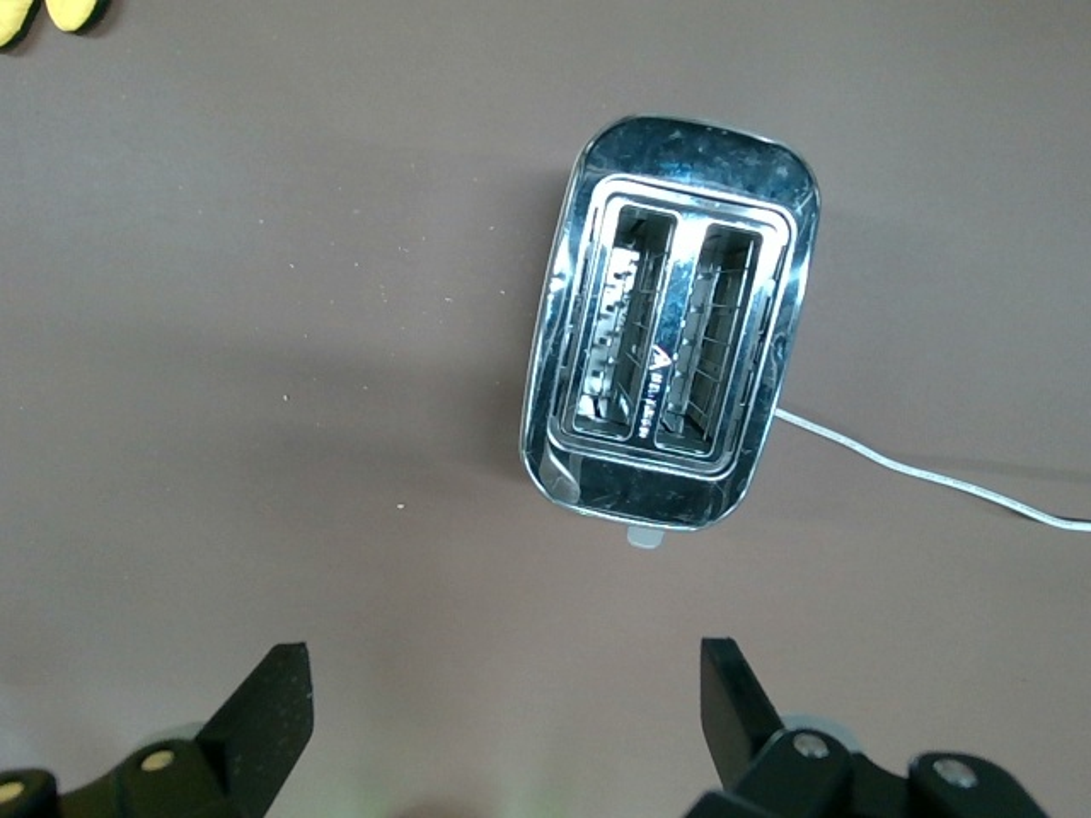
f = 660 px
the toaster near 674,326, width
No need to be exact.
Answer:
15 centimetres.
